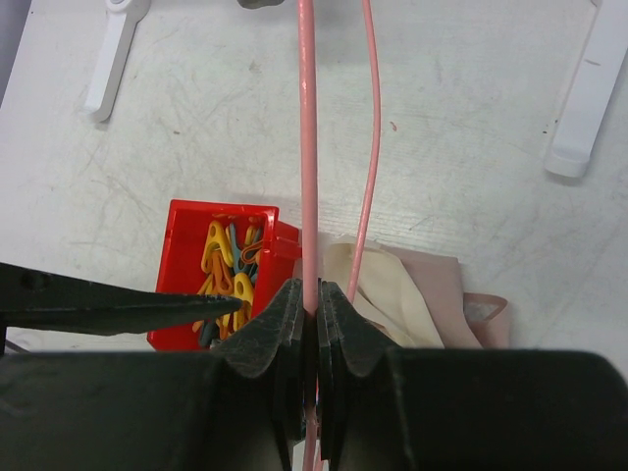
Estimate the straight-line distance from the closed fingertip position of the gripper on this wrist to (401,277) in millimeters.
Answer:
211

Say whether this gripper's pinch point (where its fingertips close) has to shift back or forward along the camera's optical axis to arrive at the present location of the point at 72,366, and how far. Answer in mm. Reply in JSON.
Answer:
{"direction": "back", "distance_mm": 117}

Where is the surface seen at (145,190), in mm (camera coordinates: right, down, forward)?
(-217, -57, 502)

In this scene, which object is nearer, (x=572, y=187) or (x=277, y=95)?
(x=572, y=187)

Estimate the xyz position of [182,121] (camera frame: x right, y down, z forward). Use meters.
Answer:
(-0.167, -0.146, 0.495)

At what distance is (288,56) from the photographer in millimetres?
449

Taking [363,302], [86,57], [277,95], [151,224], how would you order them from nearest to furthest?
[363,302]
[277,95]
[151,224]
[86,57]

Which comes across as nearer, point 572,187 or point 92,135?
point 572,187

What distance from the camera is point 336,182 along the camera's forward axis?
0.407 m

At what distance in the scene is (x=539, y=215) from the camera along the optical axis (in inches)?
13.15

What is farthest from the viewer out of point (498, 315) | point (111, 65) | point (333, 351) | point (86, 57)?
point (86, 57)

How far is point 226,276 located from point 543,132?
329 mm

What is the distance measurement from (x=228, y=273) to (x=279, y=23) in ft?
0.995

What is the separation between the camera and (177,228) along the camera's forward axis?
0.382 metres

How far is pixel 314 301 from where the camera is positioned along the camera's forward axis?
0.114 metres

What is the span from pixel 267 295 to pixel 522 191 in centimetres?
24.4

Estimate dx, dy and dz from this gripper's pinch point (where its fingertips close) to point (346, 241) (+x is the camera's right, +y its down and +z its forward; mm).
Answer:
(38, -11, 244)

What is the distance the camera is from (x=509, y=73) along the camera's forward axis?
35.8 centimetres

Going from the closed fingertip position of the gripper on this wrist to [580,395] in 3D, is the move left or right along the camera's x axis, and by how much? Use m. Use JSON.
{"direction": "right", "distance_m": 0.025}

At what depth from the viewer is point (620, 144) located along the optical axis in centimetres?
31.9

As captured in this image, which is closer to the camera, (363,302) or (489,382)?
(489,382)

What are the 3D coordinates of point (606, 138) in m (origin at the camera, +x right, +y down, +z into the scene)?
(0.249, -0.081, 0.323)

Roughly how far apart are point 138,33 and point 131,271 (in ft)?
1.109

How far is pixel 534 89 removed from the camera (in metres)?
0.349

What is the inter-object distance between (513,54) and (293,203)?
0.843ft

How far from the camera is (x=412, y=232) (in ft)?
1.219

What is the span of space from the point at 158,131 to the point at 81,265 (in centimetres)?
21.2
